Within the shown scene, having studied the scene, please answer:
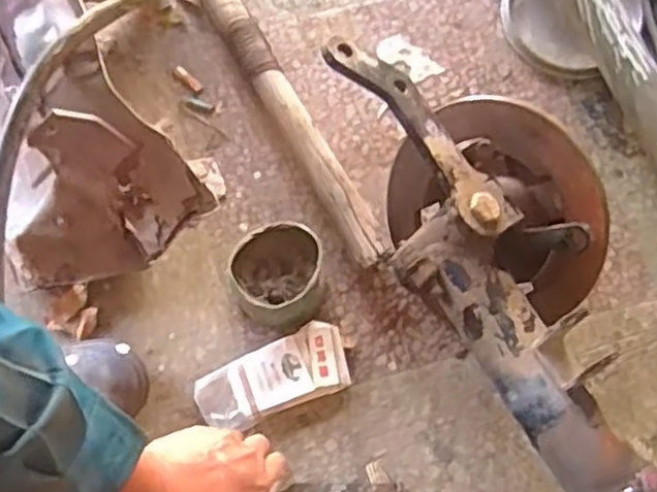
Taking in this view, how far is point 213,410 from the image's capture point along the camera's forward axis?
0.660m

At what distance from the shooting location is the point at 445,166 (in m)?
0.566

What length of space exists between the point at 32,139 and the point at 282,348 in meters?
0.273

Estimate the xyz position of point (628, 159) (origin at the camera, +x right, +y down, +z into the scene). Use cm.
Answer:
(31.2, -8.9, 76.1)

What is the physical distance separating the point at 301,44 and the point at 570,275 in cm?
39.7

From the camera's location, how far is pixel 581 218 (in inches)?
22.35

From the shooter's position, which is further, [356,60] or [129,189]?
[129,189]

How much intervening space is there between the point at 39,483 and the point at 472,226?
1.107ft

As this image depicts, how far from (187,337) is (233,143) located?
0.207 metres

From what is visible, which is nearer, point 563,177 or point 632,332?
point 563,177

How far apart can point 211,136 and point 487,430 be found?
1.315ft

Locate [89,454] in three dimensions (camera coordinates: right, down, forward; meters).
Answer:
(-0.131, 0.115, 0.400)

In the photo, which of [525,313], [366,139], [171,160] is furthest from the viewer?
[366,139]

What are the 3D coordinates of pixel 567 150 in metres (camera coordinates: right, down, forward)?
(0.185, -0.073, 0.568)

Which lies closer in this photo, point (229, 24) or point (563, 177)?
point (563, 177)

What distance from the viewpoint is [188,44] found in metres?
0.813

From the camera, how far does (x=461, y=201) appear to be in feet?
1.818

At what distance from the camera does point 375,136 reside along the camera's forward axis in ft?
2.522

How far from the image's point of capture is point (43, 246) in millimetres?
704

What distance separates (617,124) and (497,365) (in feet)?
1.221

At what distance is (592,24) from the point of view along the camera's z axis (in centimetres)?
74.8

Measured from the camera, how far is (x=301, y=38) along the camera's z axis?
0.818m

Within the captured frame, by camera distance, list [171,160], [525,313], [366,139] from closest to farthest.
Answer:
1. [525,313]
2. [171,160]
3. [366,139]
